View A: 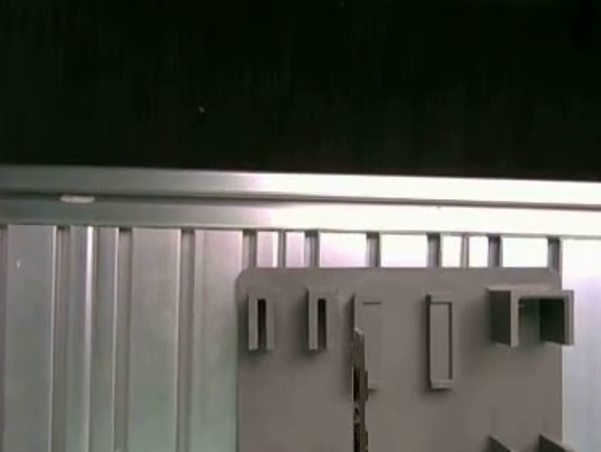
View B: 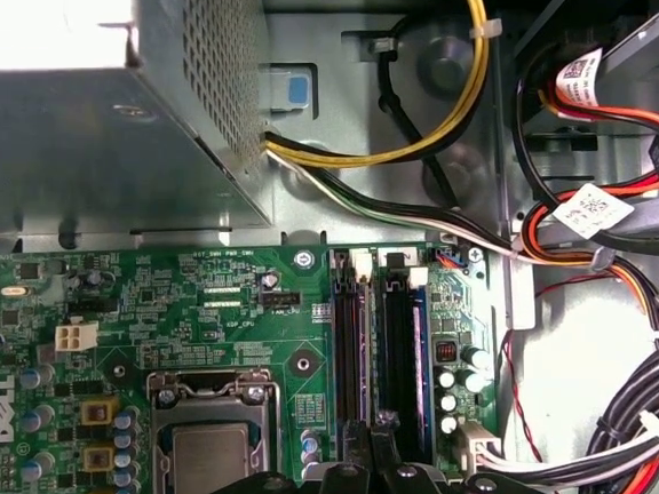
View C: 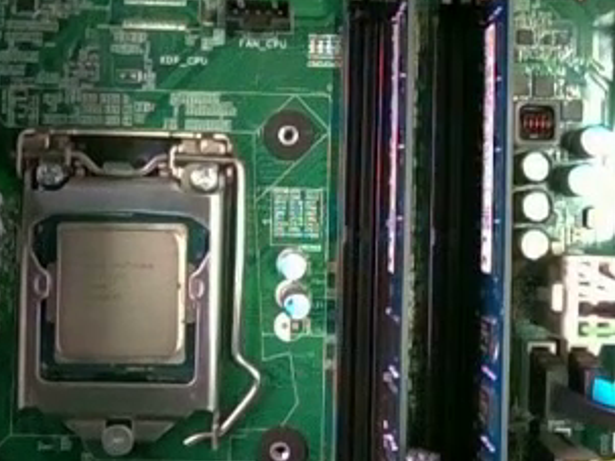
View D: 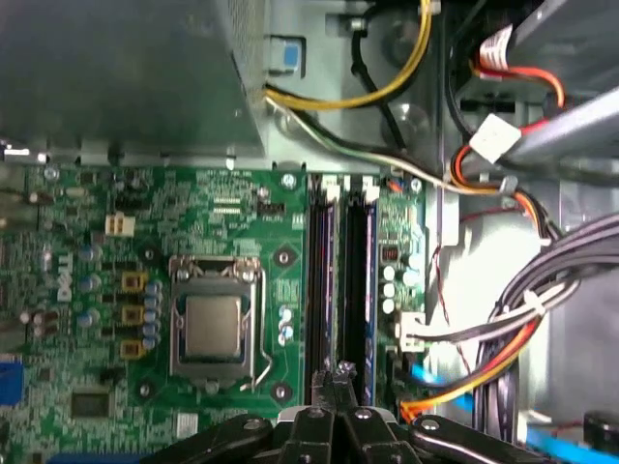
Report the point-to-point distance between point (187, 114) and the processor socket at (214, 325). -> ~11.1 centimeters
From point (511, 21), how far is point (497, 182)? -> It comes to 7.5 centimeters.
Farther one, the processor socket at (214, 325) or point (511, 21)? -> The more distant is the processor socket at (214, 325).
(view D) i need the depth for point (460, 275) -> About 23.4 centimeters from the camera.
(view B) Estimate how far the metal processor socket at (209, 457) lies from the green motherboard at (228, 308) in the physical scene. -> They're about 5.9 centimeters apart.
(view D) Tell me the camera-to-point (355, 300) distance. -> Depth: 20.9 centimeters.
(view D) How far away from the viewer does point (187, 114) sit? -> Roughly 15.4 centimeters.
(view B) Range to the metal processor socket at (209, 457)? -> Somewhere near 17.8 centimeters.
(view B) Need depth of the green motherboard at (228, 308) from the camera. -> Its depth is about 18.9 centimeters.
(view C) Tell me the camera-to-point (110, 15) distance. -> Roughly 19.2 centimeters.
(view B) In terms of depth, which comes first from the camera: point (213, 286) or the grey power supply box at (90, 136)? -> Pretty sure it's the grey power supply box at (90, 136).
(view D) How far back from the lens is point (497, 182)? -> Looks like 20.0 centimeters.
